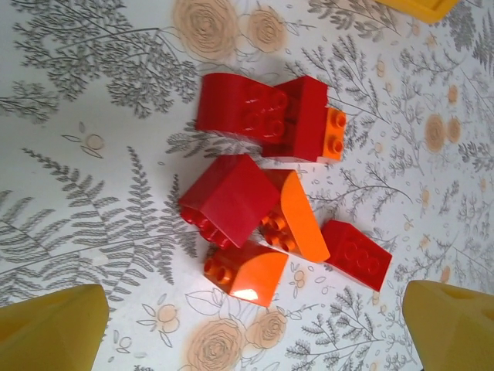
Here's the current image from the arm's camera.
left or right of the gripper, the red lego located at [357, 255]? Answer: Right
camera to the red lego located at [357, 255] distance pls
No need to be exact. Answer: 22 cm
Would you say the curved orange lego located at [290, 227] is left or right of the gripper? Answer: Right
